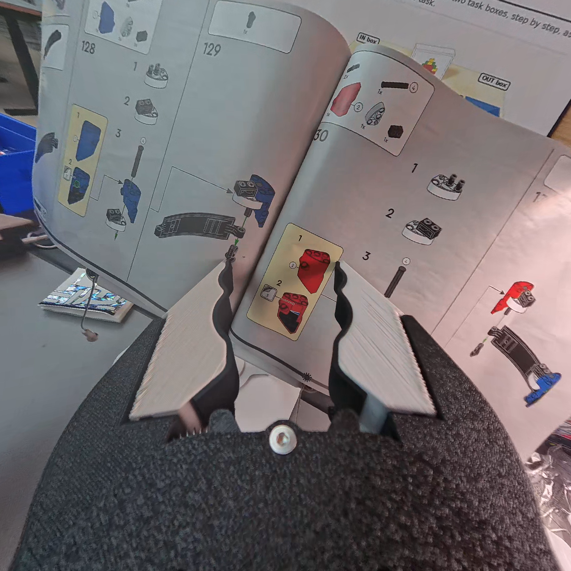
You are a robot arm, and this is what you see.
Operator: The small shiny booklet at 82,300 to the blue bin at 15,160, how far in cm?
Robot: 28.3
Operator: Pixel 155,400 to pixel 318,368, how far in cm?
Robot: 10.9
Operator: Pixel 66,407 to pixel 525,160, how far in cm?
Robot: 43.2
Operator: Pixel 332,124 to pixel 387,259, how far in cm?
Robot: 8.1
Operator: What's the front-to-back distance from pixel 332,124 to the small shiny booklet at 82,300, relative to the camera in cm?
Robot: 20.5
